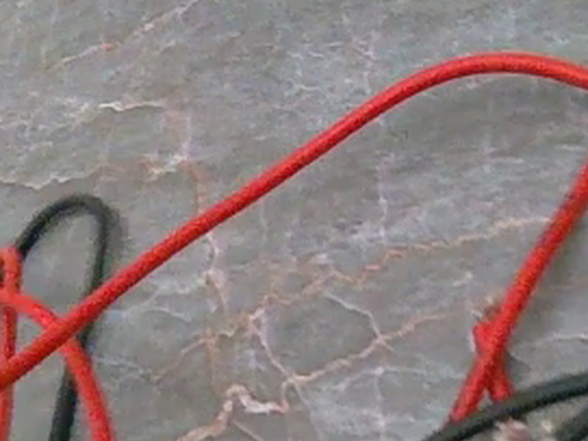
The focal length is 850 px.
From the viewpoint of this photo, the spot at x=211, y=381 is 15.5 cm away.
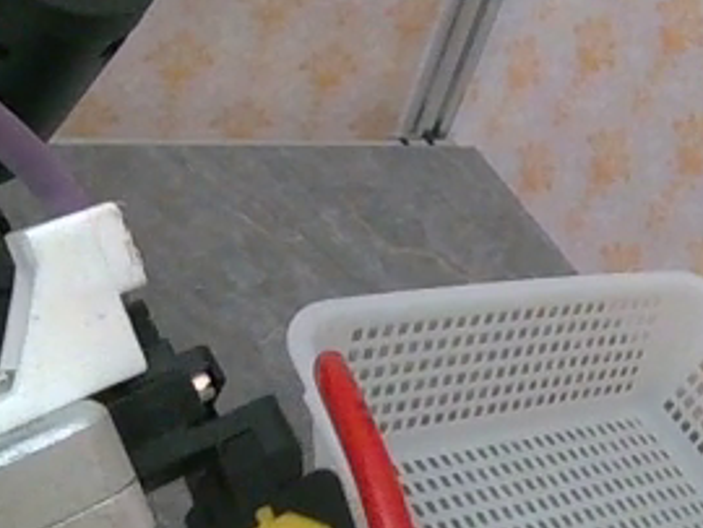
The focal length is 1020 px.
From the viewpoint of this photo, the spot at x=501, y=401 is 66.2 cm away.
